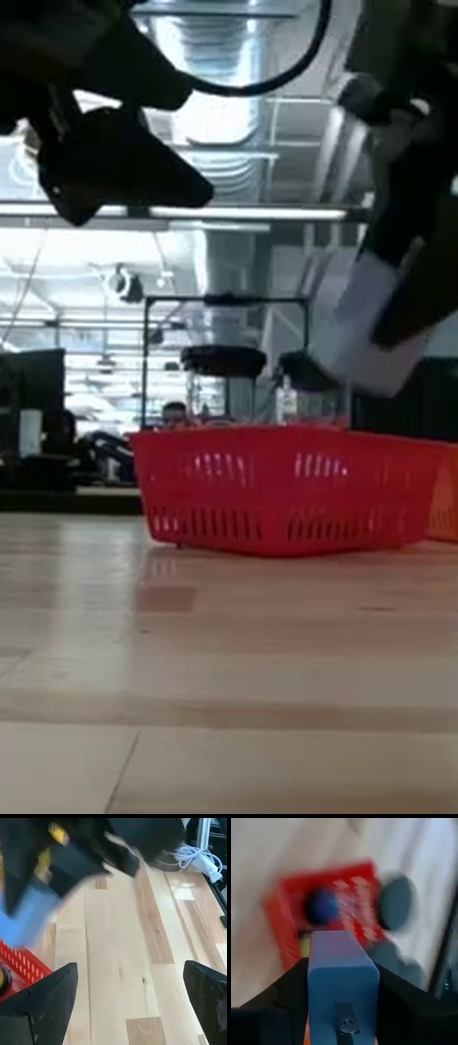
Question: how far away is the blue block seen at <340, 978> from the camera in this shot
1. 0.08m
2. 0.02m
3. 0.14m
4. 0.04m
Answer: 1

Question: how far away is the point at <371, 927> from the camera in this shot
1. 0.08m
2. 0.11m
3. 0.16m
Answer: 3

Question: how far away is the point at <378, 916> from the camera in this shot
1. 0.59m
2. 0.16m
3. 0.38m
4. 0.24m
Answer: 2

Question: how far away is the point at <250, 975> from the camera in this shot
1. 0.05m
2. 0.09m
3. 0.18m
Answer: 3

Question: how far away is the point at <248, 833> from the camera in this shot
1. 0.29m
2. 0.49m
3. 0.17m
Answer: 3

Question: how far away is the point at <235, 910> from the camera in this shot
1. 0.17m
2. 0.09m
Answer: 1

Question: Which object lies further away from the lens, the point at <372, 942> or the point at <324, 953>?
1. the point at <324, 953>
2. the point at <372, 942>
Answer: 2

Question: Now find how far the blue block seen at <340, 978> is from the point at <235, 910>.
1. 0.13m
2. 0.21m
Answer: 1

